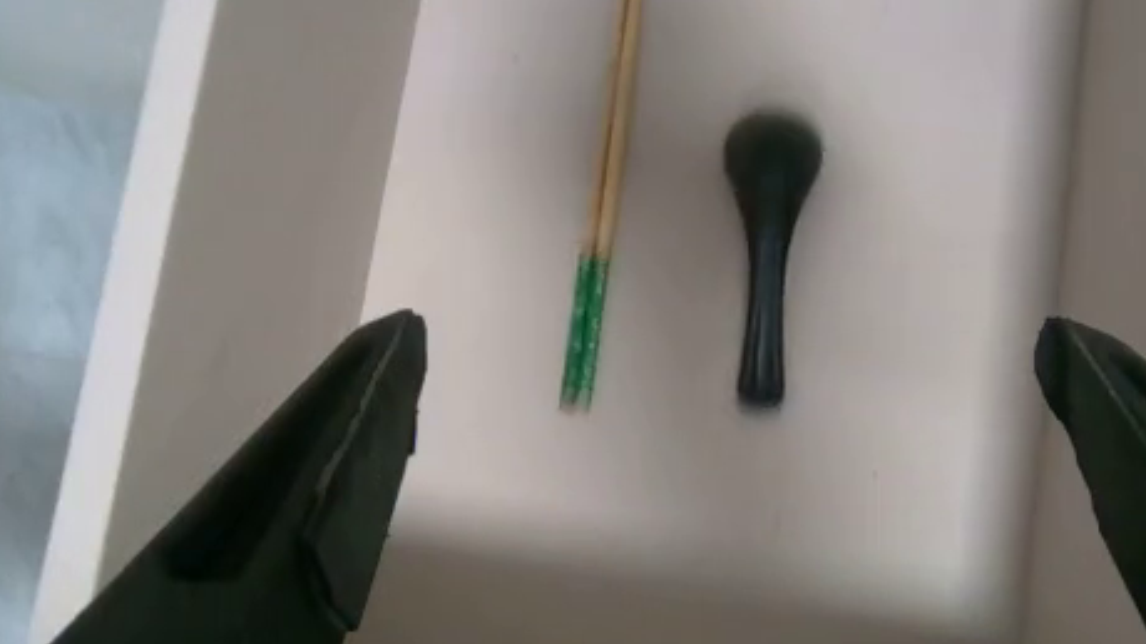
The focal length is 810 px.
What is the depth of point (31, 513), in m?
0.79
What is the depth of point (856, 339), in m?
0.39
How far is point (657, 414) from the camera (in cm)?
39.8
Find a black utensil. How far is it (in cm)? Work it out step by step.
Position in the image: (771, 140)
Edge pixels: (773, 113), (773, 406)
Span in pixels = 406 − 113 = 293 px
Physical span ≈ 14.5 cm
Distance from the camera = focal length × physical span / span in pixels = 810 × 14.5 / 293 = 40.1 cm
